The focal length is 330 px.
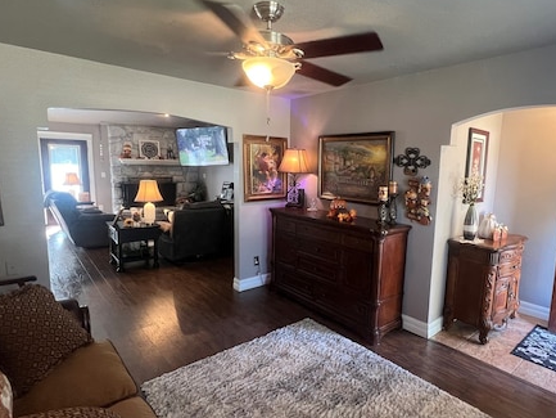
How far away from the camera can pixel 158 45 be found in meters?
2.61

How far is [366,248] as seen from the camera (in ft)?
9.86

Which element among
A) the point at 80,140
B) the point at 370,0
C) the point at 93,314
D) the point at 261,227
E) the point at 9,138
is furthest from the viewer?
the point at 80,140

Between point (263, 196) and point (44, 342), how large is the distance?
9.24 ft

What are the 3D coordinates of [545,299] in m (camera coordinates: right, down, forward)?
(2.90, 0.97, 3.29)

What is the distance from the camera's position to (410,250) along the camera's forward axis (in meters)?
3.12

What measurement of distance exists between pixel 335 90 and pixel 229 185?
4395mm

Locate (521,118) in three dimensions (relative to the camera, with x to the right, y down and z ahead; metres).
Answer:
(2.62, -0.96, 3.30)

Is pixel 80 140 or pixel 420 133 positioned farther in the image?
pixel 80 140

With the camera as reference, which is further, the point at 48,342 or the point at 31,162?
the point at 31,162

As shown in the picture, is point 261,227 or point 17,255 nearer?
point 17,255

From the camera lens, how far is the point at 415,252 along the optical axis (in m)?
3.08

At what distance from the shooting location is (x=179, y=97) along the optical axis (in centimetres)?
359

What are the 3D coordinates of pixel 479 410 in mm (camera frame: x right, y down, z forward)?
(1357, 1349, 2076)

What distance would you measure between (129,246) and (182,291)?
65.9 inches

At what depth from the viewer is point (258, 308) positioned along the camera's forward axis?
12.4 feet

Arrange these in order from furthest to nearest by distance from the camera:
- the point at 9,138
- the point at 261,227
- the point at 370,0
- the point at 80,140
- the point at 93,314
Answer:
the point at 80,140
the point at 261,227
the point at 93,314
the point at 9,138
the point at 370,0

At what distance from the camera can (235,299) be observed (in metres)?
4.06

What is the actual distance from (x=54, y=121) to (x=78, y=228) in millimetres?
3144

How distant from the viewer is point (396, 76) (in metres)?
3.10

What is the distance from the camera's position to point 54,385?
1.73 m

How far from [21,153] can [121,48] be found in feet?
3.84

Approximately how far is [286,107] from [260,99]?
16.4 inches
